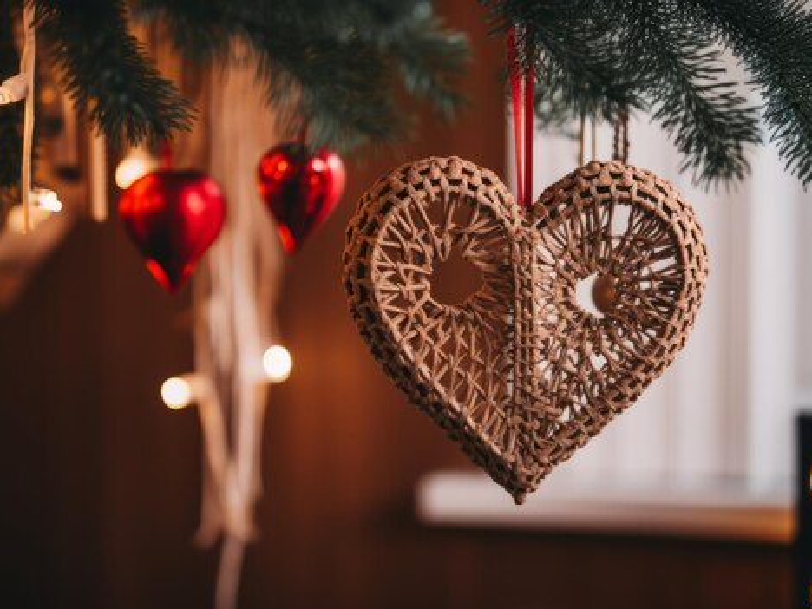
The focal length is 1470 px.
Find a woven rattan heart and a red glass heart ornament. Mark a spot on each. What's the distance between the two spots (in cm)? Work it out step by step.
Woven rattan heart: pixel (523, 304), depth ≈ 56.1 cm
Red glass heart ornament: pixel (172, 221), depth ≈ 67.6 cm
Difference across the image ≈ 15.4 cm
Depth difference = 67.6 - 56.1 = 11.5 cm
Total distance = √(difference across the image² + depth difference²) = √(15.4² + 11.5²) = 19.2 cm
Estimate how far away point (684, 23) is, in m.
0.59
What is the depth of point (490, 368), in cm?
56.5
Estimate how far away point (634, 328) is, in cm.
57.9
